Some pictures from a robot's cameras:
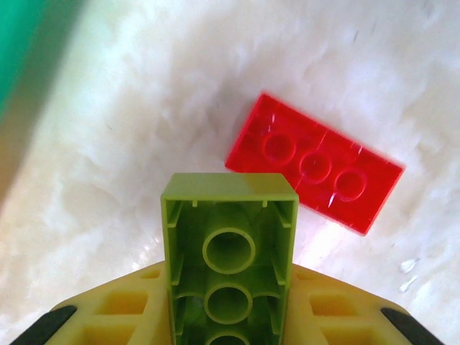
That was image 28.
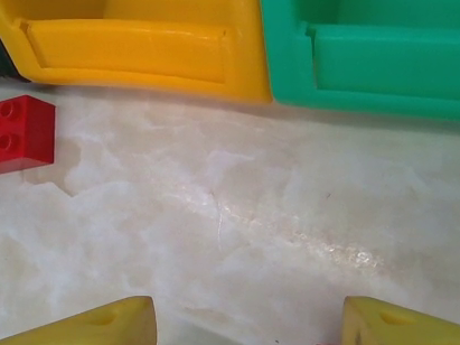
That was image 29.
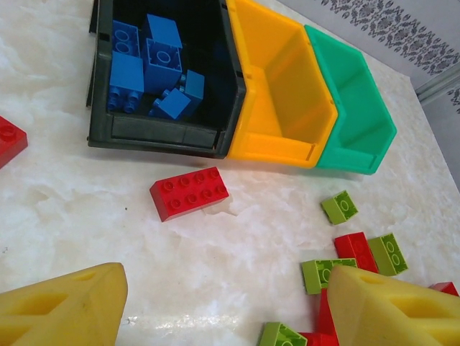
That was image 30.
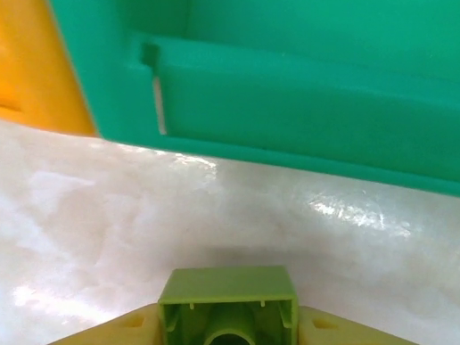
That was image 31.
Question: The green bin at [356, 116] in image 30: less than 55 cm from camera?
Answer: yes

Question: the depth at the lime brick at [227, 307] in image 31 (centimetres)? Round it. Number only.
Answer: 9

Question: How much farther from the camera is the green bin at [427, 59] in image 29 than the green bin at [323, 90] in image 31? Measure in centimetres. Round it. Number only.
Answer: 6

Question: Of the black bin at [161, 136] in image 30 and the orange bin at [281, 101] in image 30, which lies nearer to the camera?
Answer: black bin

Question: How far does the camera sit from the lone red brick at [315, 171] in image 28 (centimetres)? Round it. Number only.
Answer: 11

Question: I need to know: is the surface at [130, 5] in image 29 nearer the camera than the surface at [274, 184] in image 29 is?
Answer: no

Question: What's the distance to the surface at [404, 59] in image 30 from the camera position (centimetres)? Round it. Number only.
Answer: 68

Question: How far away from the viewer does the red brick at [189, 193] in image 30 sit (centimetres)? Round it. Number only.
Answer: 24

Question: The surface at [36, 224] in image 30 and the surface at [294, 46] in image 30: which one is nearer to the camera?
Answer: surface at [36, 224] in image 30

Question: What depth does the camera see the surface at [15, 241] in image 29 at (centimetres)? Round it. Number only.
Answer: 23

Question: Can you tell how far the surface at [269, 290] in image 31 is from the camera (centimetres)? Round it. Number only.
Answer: 8

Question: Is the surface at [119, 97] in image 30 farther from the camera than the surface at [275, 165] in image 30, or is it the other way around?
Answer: surface at [275, 165] in image 30

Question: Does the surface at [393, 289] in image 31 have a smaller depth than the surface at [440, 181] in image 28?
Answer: yes

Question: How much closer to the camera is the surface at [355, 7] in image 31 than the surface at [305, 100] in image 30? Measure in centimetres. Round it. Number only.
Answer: 23

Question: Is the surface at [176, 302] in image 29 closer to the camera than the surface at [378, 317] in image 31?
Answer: no

